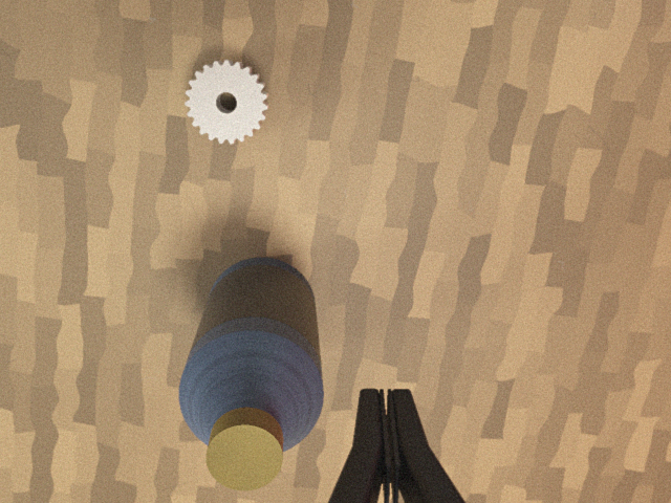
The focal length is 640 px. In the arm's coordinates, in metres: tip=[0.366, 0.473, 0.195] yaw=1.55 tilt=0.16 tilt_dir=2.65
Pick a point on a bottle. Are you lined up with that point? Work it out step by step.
Bottle: at (254, 371)
Going straight down, the gripper lands at: (327, 191)
Error right in the image: about -0.039 m
Error up in the image: about -0.051 m
Image right, in the arm's axes = (cos(yaw), sin(yaw)) = (cos(1.55), sin(1.55)) = (0.021, 1.000)
Image up, in the arm's axes = (-sin(yaw), cos(yaw)) = (-1.000, 0.021)
Move = error right * image right + error up * image up = -0.039 * (0.021, 1.000) + (-0.051) * (-1.000, 0.021) = (0.050, -0.040) m
Target = tip + move = (0.366, 0.473) + (0.050, -0.040) = (0.416, 0.433) m
Length of the move = sqrt(0.050^2 + (-0.040)^2) = 0.064 m
Lined up (within 0.02 m)? 0.064 >= 0.02, so no
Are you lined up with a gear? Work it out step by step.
Gear: at (213, 108)
Going straight down, the gripper lands at: (327, 191)
Error right in the image: about -0.062 m
Error up in the image: about 0.051 m
Image right, in the arm's axes = (cos(yaw), sin(yaw)) = (cos(1.55), sin(1.55)) = (0.021, 1.000)
Image up, in the arm's axes = (-sin(yaw), cos(yaw)) = (-1.000, 0.021)
Move = error right * image right + error up * image up = -0.062 * (0.021, 1.000) + 0.051 * (-1.000, 0.021) = (-0.052, -0.061) m
Target = tip + move = (0.366, 0.473) + (-0.052, -0.061) = (0.314, 0.412) m
Length of the move = sqrt((-0.052)^2 + (-0.061)^2) = 0.080 m
Lined up (within 0.02 m)? 0.080 >= 0.02, so no
